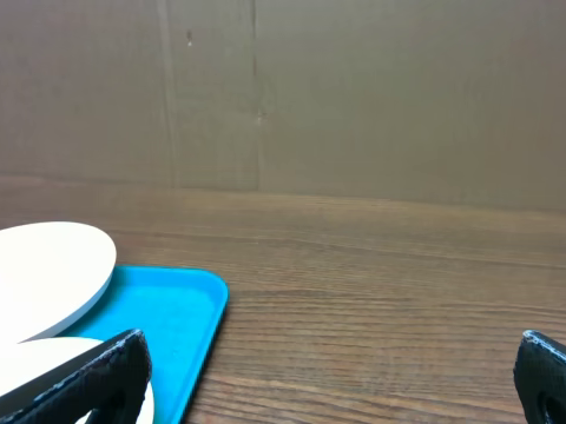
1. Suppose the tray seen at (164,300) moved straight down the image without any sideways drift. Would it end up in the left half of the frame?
yes
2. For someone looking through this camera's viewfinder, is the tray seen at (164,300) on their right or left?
left
